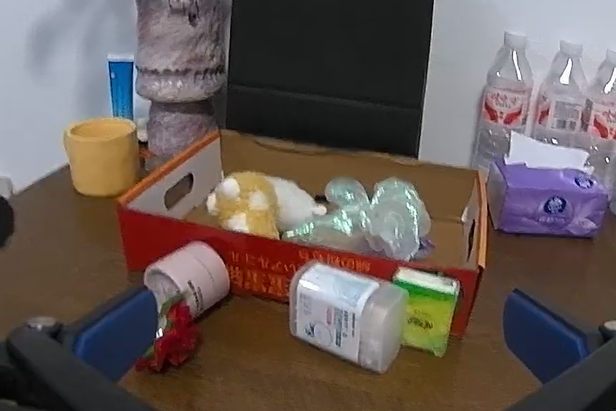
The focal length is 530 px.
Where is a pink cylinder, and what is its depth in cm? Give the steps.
Position in the image: (188, 276)
Opposite edges: (172, 252), (207, 310)
Size in pixels = sqrt((207 - 172)^2 + (310 - 252)^2) = 68 px
Actual size ≈ 5.6 cm
Depth = focal length * actual size / size in pixels = 530 * 5.6 / 68 = 43.6 cm
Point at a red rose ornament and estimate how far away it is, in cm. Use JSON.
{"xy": [174, 339], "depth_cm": 35.9}
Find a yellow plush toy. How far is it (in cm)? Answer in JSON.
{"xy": [250, 208], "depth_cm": 49.2}
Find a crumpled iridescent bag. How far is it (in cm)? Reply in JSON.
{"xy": [374, 217], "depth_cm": 49.5}
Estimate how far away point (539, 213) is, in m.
0.60
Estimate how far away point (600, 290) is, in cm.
50.5
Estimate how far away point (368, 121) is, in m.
0.66
